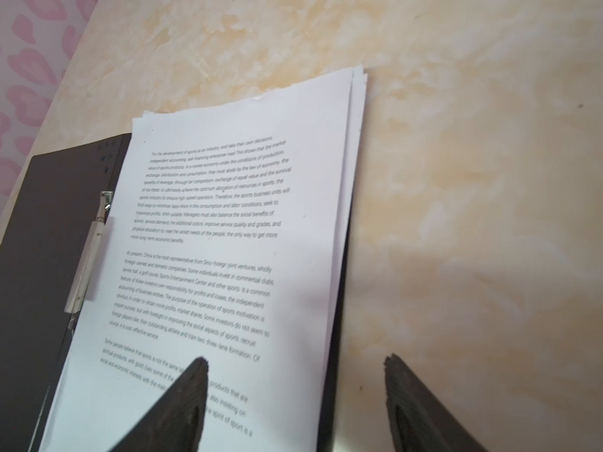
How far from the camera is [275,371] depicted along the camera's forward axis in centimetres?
13.3

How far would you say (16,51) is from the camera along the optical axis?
16.61 inches

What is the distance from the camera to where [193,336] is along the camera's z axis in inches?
6.31

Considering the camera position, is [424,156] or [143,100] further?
[143,100]

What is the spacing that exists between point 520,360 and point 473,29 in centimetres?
15.5

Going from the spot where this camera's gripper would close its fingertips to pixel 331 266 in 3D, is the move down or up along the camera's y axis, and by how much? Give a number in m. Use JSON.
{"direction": "up", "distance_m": 0.030}

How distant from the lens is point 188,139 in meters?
0.21

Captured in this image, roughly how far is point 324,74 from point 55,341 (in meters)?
0.31

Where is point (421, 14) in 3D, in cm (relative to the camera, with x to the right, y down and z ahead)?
(7.3, -12.1, 15.7)

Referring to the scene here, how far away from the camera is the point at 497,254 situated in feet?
0.36

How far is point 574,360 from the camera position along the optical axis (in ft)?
0.31

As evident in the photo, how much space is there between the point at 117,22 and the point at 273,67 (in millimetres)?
349

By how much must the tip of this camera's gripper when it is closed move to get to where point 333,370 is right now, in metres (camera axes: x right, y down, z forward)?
(0.020, 0.016, 0.031)

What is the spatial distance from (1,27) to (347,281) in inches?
26.59

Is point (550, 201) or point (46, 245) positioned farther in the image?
point (46, 245)

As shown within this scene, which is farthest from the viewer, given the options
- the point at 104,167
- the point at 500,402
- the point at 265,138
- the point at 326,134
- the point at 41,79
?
the point at 41,79

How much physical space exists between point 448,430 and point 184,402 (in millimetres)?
71

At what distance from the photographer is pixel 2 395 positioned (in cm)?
23.8

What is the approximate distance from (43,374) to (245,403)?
219 mm

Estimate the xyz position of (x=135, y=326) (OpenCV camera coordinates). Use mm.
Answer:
(-123, 69, 184)

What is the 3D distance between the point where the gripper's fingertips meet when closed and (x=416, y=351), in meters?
0.06

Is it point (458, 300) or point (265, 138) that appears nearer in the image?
point (458, 300)

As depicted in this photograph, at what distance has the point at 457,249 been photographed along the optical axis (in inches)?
4.61

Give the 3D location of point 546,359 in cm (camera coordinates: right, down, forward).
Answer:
(9.1, 4.6, 9.7)

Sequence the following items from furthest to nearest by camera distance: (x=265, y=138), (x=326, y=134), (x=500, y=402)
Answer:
(x=265, y=138)
(x=326, y=134)
(x=500, y=402)

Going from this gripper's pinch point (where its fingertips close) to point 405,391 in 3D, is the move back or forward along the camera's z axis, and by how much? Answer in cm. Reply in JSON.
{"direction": "back", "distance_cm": 1.8}

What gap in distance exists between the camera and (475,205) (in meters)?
0.12
